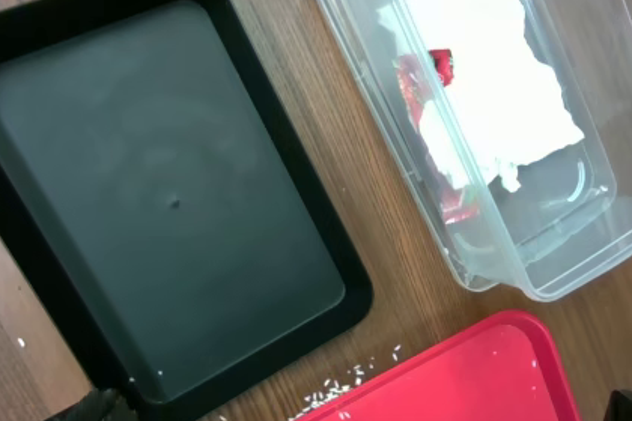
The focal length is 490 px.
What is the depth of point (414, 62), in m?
0.313
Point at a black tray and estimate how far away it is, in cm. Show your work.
Location: (95, 98)
Endpoints: (13, 255), (278, 99)
Apparent size = √((278 - 13)² + (255 - 99)²) = 308 px
Physical size ≈ 20.3 cm
Distance from the camera = focal length × physical size / apparent size = 490 × 20.3 / 308 = 32.3 cm
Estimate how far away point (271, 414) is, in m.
0.369
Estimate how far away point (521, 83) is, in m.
0.411
